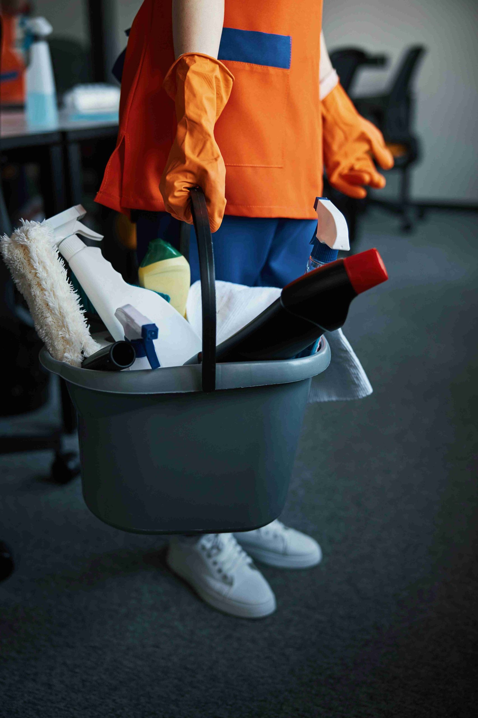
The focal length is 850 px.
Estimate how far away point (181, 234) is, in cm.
126.4
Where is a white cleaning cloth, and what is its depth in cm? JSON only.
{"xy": [255, 304], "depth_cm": 114.6}
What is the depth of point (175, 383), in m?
0.96
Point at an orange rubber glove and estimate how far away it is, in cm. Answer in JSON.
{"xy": [197, 136], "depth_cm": 104.7}
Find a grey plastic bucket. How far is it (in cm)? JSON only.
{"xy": [189, 431], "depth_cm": 101.3}
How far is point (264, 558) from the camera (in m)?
1.59
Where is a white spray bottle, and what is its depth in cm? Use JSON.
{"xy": [120, 292], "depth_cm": 107.7}
